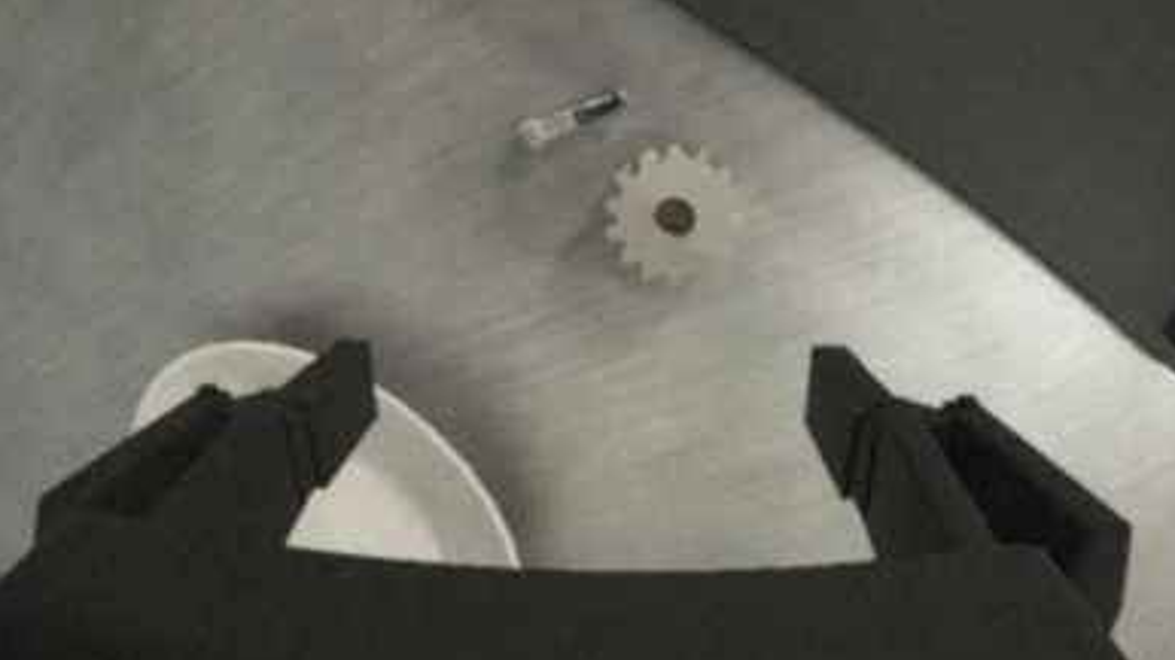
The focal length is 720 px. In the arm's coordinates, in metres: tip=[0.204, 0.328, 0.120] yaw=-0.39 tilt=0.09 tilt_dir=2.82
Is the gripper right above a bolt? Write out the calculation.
Bolt: at (570, 120)
Going straight down, the gripper lands at: (617, 302)
Gap right in the image ≈ -0.013 m
Gap up in the image ≈ 0.058 m
Image right, in the arm's axes = (cos(yaw), sin(yaw)) = (cos(-0.39), sin(-0.39)) = (0.925, -0.380)
Image up, in the arm's axes = (-sin(yaw), cos(yaw)) = (0.380, 0.925)
Move = gap right × image right + gap up × image up = -0.013 × (0.925, -0.380) + 0.058 × (0.380, 0.925) = (0.010, 0.059) m
New position = tip + move = (0.204, 0.328) + (0.010, 0.059) = (0.214, 0.387) m
Distance to move = √(0.010² + 0.059²) = 0.060 m
Lined up (within 0.02 m)? 0.060 ≥ 0.02, so no
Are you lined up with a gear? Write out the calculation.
Gear: at (674, 244)
Going straight down, the gripper lands at: (617, 302)
Gap right in the image ≈ 0.019 m
Gap up in the image ≈ 0.024 m
Image right, in the arm's axes = (cos(yaw), sin(yaw)) = (cos(-0.39), sin(-0.39)) = (0.925, -0.380)
Image up, in the arm's axes = (-sin(yaw), cos(yaw)) = (0.380, 0.925)
Move = gap right × image right + gap up × image up = 0.019 × (0.925, -0.380) + 0.024 × (0.380, 0.925) = (0.027, 0.015) m
New position = tip + move = (0.204, 0.328) + (0.027, 0.015) = (0.231, 0.343) m
Distance to move = √(0.027² + 0.015²) = 0.031 m
Lined up (within 0.02 m)? 0.031 ≥ 0.02, so no
